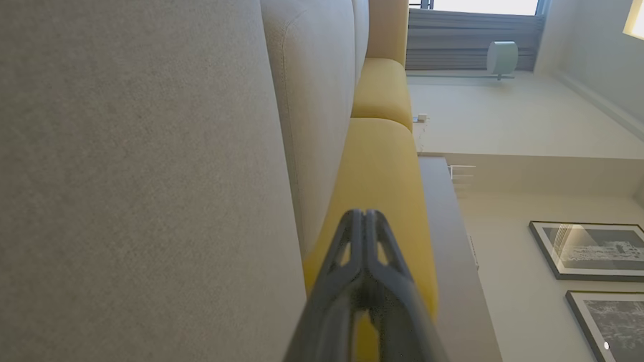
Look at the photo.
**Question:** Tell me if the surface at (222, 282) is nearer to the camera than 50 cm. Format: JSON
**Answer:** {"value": true}

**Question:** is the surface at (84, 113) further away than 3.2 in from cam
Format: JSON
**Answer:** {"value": true}

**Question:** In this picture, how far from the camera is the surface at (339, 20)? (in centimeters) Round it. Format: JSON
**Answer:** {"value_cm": 107}

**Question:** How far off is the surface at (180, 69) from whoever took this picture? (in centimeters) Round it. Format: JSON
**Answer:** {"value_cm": 21}

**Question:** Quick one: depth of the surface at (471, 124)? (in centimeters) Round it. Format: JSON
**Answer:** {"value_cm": 220}

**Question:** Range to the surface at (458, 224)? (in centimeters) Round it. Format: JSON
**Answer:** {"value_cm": 144}

